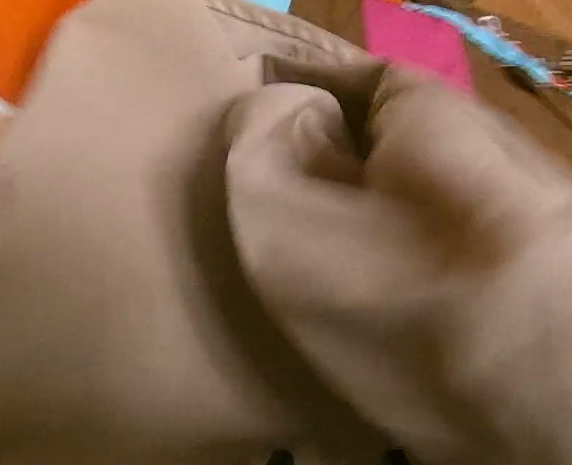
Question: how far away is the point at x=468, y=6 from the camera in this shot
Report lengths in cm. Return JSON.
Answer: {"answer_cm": 42.1}

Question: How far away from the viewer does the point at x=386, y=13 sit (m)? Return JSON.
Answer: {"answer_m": 0.354}

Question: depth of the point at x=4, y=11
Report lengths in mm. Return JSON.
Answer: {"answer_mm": 182}

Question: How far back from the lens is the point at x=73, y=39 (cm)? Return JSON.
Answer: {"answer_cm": 16.9}

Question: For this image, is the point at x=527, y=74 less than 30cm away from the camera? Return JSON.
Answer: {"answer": false}

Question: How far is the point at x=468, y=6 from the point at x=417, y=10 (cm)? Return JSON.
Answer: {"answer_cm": 7.4}

